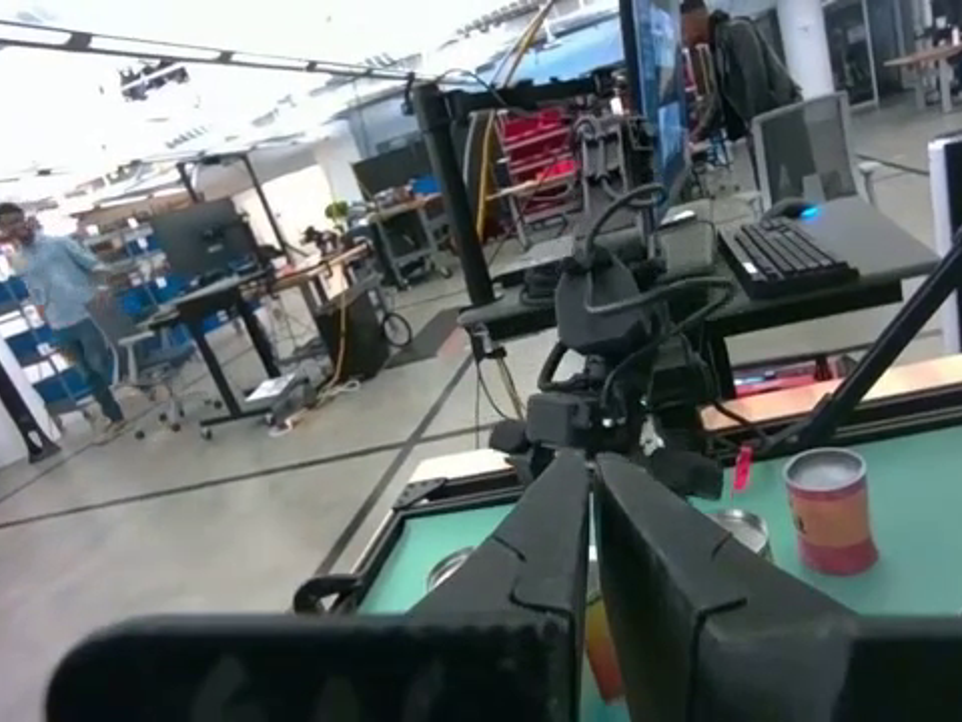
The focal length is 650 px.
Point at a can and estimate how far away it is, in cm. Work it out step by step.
Location: (826, 472)
Endpoints: (821, 450), (840, 575)
Size in pixels = sqrt((840 - 821)^2 + (575 - 450)^2) = 126 px
Physical size: about 10.2 cm
Depth = focal length * physical size / size in pixels = 650 * 10.2 / 126 = 52.6 cm
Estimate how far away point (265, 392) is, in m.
4.540
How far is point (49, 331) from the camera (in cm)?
507.2
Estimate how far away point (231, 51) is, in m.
4.261
